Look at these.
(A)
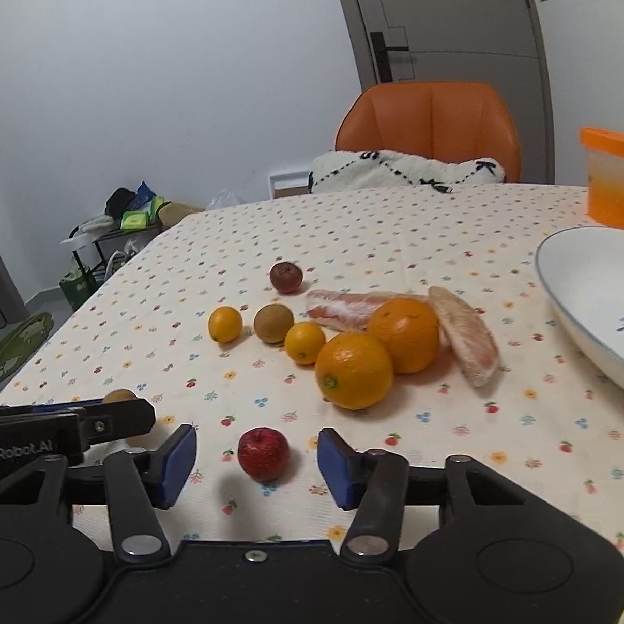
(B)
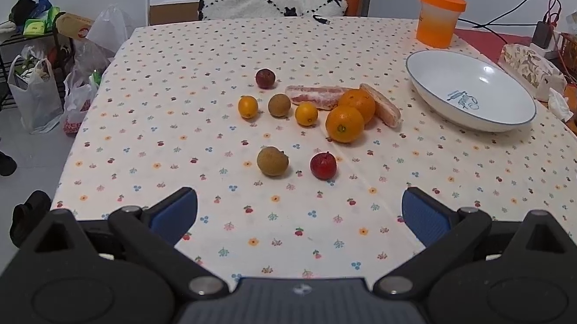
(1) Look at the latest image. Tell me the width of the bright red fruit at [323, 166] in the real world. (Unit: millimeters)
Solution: 25
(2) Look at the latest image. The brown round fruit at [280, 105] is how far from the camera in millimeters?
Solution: 360
